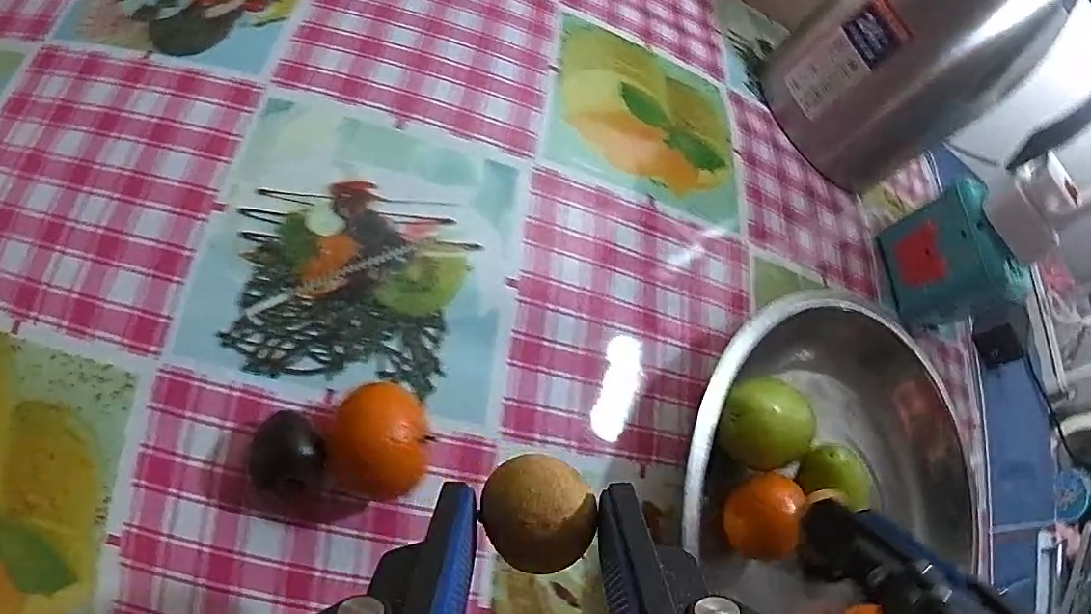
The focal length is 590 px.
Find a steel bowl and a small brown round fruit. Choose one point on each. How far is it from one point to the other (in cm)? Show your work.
Steel bowl: at (870, 384), depth ≈ 29.4 cm
Small brown round fruit: at (538, 506), depth ≈ 11.6 cm
Gap across the image ≈ 19.0 cm
Depth gap = 29.4 - 11.6 = 17.8 cm
Distance = √(gap across the image² + depth gap²) = √(19.0² + 17.8²) = 26.0 cm
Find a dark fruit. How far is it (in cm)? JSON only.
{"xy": [286, 458], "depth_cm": 16.2}
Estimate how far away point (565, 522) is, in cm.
11.6
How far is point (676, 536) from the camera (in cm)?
22.7
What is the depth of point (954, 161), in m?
0.498
